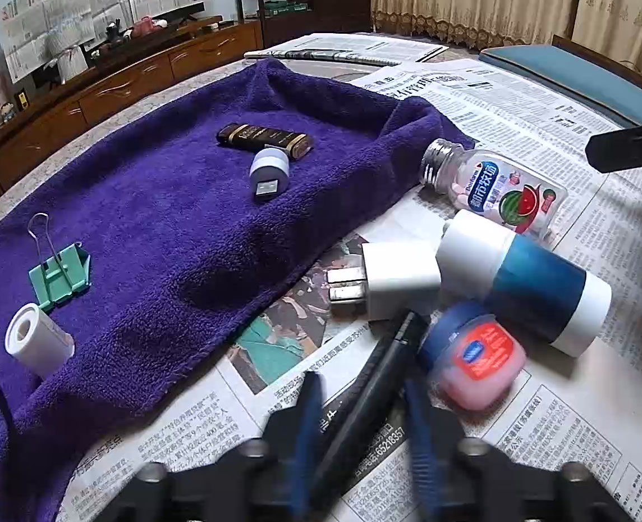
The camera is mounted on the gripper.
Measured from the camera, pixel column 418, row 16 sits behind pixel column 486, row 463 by 201.5 centimetres.
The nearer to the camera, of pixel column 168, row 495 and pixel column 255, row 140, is pixel column 168, row 495.
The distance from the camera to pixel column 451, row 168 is 17.7 centimetres.
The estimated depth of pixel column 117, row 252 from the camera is 18.5 centimetres.
